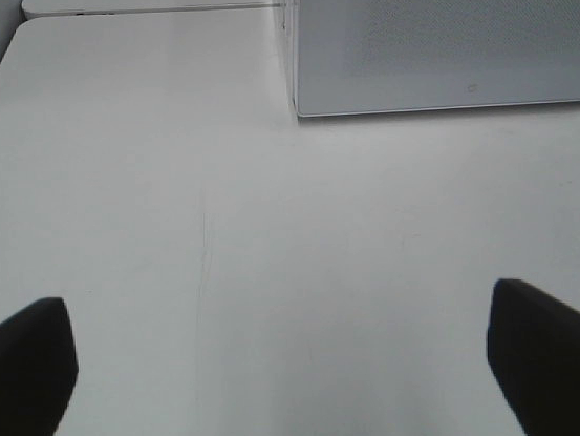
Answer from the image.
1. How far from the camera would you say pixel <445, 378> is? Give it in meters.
0.377 m
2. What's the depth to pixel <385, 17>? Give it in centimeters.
45.0 cm
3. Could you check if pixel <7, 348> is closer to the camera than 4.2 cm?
No
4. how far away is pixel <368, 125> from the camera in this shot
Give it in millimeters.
540 mm
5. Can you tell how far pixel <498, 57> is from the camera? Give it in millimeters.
499 mm
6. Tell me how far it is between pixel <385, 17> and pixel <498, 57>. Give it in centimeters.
12.9 cm
